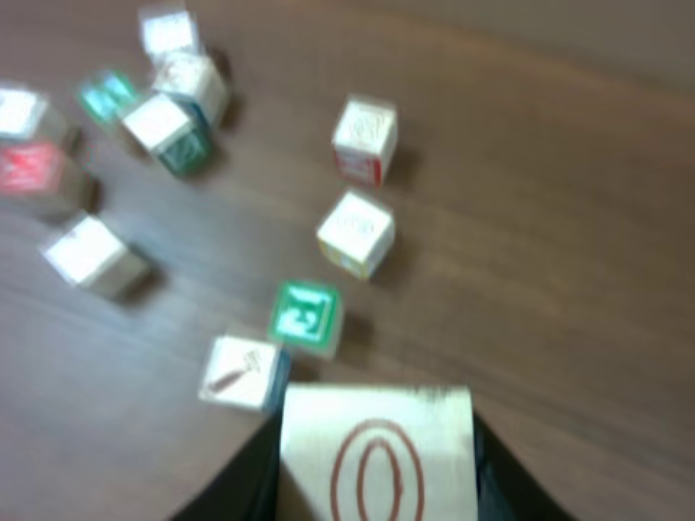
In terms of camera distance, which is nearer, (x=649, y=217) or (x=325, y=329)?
(x=325, y=329)

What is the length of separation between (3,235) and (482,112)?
313 mm

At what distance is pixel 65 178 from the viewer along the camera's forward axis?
29.2 cm

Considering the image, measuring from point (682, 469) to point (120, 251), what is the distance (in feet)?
1.016

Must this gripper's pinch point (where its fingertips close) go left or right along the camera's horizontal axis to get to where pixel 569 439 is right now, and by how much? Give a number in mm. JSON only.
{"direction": "right", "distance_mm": 105}

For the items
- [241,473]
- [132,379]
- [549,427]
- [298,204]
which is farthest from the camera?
[298,204]

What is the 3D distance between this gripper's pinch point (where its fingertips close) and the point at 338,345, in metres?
0.162

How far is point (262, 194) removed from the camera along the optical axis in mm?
296

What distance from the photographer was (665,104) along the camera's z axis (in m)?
0.293

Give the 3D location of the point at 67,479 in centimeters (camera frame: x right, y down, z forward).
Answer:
(-14.2, 11.1, 24.6)

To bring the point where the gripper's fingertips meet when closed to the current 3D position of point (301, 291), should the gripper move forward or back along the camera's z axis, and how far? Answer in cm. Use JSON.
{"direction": "forward", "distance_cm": 14.3}

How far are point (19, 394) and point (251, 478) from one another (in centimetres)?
26.1

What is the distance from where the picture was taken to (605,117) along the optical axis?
293 millimetres

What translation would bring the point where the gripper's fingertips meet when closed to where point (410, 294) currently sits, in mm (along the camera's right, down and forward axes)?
(30, -16, 168)

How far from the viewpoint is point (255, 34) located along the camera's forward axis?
0.346 meters

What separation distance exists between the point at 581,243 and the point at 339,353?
0.153 meters

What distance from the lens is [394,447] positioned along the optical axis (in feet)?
0.261

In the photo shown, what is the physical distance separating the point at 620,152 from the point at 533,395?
0.538 feet

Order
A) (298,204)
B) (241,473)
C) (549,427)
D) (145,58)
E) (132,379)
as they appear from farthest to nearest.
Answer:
1. (145,58)
2. (298,204)
3. (132,379)
4. (549,427)
5. (241,473)

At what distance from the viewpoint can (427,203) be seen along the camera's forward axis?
28.2 centimetres

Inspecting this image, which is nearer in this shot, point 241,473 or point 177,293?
point 241,473

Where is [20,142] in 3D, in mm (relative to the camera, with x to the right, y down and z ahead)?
(-200, -73, 299)

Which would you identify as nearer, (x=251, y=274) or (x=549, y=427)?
(x=549, y=427)

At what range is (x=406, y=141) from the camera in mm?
300

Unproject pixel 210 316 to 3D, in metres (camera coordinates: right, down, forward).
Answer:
(-0.077, 0.031, 0.271)

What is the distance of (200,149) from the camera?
0.306 metres

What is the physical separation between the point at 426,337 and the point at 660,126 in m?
0.207
